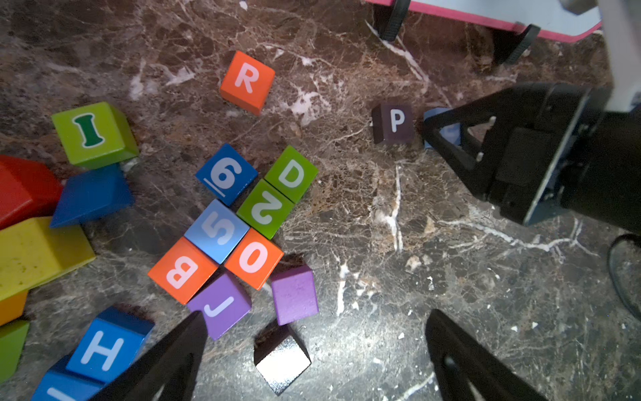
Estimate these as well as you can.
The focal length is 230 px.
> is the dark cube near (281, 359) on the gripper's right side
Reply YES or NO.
NO.
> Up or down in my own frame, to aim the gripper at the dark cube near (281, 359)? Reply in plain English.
In the end effector's frame, the vertical direction toward the dark cube near (281, 359) is down.
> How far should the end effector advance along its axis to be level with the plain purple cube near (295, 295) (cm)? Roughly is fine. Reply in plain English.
Depth-wise, along the approach, the plain purple cube near (295, 295) lies in front of the fingers by 5 cm.
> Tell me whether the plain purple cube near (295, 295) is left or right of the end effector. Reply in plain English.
With respect to the fingers, the plain purple cube near (295, 295) is located on the left.
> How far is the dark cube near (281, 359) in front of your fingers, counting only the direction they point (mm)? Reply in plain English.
Along the gripper's pointing direction, the dark cube near (281, 359) lies ahead of the fingertips by 29 mm.
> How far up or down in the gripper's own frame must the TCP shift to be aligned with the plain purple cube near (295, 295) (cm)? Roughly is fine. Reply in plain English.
The up/down move of the end effector in its own frame that lines it up with the plain purple cube near (295, 295) is 4 cm down.
